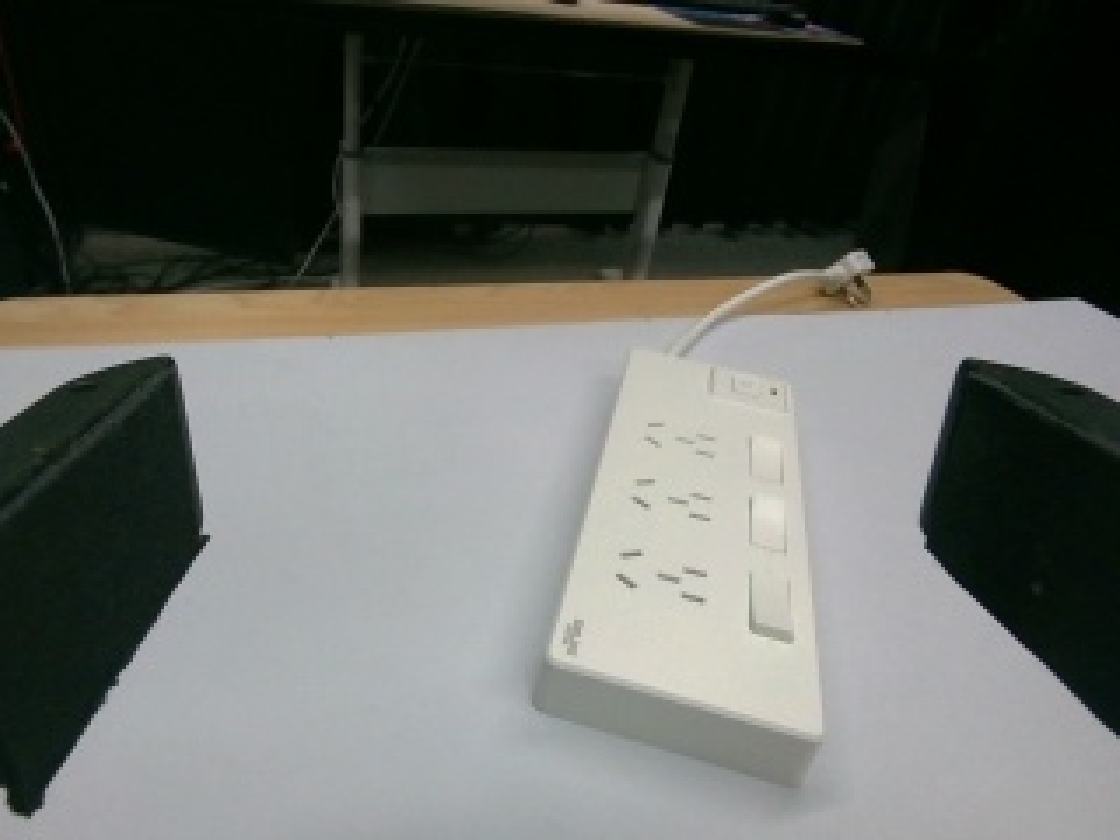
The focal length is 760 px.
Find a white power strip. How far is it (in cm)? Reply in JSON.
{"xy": [680, 663], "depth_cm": 24.0}
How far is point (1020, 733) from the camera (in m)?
0.261
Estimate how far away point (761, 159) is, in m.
2.440
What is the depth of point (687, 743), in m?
0.237
